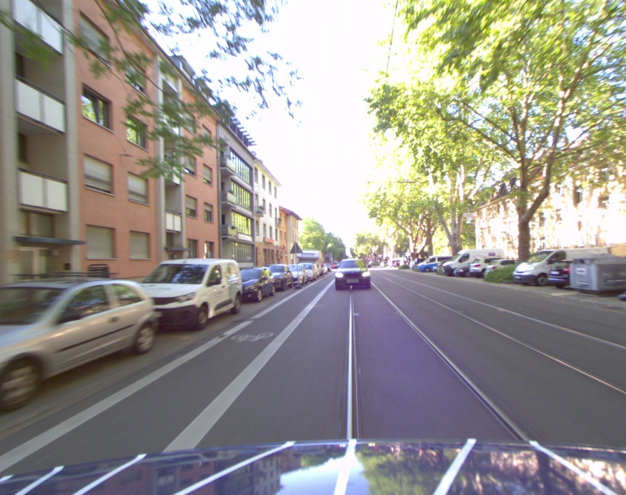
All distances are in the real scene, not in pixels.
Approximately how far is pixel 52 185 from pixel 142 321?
968 centimetres

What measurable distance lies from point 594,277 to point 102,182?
20580mm

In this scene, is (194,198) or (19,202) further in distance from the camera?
(194,198)

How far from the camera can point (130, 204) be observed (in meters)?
18.4

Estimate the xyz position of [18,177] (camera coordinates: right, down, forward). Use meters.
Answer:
(-9.14, -2.15, 12.43)

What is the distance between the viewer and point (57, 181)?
14208 mm

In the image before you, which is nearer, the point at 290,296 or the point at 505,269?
the point at 290,296

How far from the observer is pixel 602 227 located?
28.8 metres

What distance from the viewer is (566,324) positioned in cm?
783

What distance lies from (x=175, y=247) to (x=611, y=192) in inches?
1373

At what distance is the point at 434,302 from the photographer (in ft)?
42.4

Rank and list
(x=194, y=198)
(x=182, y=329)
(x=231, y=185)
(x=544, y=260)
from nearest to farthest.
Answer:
1. (x=182, y=329)
2. (x=544, y=260)
3. (x=194, y=198)
4. (x=231, y=185)

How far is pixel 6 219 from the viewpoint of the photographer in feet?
39.1

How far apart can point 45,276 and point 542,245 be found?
44.7 meters

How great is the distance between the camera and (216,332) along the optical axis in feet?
31.4

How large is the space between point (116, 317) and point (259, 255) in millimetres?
35784

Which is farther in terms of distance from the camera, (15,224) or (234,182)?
(234,182)

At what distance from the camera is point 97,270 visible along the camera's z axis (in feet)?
52.3

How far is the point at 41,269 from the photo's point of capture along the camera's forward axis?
45.0 feet

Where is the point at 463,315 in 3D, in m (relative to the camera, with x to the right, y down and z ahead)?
(4.42, 1.98, 9.67)

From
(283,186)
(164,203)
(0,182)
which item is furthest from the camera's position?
(283,186)

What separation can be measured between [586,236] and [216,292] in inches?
1401

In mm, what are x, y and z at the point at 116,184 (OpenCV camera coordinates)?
(-8785, -2825, 17374)
